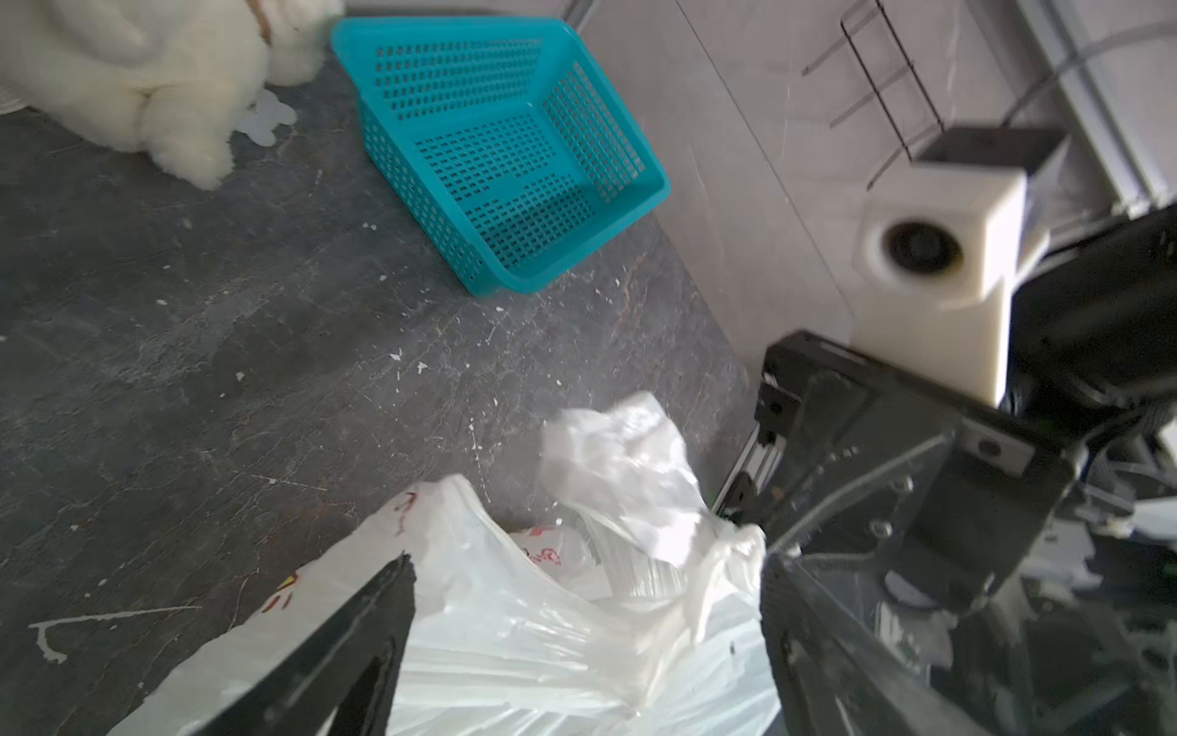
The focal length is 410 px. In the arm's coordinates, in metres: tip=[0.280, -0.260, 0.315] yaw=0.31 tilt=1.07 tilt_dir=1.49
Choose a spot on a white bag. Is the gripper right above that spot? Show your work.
White bag: pixel (525, 660)
Spot straight below the gripper: (487, 582)
Gap right in the image ≈ 0.017 m
Gap up in the image ≈ -0.022 m
Image right, in the arm's axes = (cos(yaw), sin(yaw)) = (cos(0.31), sin(0.31)) = (0.952, 0.305)
Image up, in the arm's axes = (-sin(yaw), cos(yaw)) = (-0.305, 0.952)
Move = gap right × image right + gap up × image up = 0.017 × (0.952, 0.305) + (-0.022) × (-0.305, 0.952) = (0.023, -0.016) m
New position = tip + move = (0.280, -0.260) + (0.023, -0.016) = (0.303, -0.276) m
Length of the move = √(0.023² + (-0.016)²) = 0.028 m
Lined up (within 0.02 m)? 0.028 ≥ 0.02, so no
